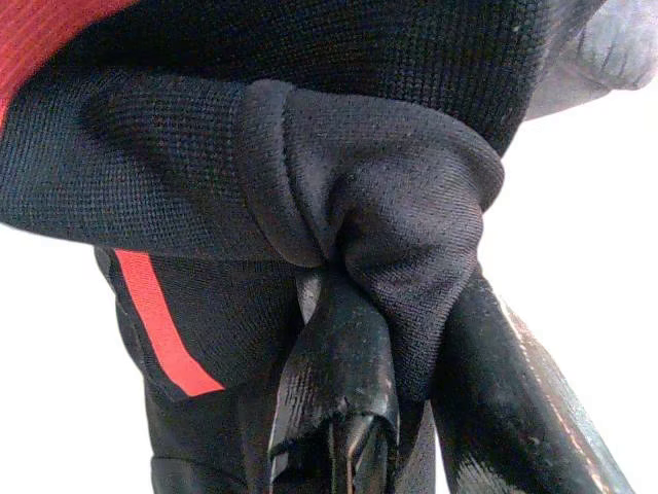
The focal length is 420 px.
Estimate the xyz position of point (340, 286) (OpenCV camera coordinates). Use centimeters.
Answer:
(0.2, 0.7, 6.9)

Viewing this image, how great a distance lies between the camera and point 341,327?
0.061 metres

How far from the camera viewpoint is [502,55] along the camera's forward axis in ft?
0.199

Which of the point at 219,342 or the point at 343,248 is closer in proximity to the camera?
the point at 343,248

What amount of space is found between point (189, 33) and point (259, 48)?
0.041ft

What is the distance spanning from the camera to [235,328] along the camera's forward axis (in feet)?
0.404

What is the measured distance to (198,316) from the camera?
0.414 feet

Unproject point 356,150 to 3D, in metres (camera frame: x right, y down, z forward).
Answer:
(0.004, -0.014, 0.063)

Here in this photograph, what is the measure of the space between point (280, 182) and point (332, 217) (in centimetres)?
1.0

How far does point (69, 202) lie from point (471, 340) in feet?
0.234

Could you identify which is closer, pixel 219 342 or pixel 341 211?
pixel 341 211

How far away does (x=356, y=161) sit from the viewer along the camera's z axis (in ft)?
0.208

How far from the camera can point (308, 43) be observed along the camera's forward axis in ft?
0.223

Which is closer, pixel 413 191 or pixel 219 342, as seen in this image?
pixel 413 191

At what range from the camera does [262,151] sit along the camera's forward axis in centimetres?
6.2

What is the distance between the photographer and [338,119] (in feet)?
0.207

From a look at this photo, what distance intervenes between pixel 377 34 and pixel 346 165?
0.020 metres

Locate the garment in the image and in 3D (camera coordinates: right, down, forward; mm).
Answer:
(391, 196), at (9, -7, 60)
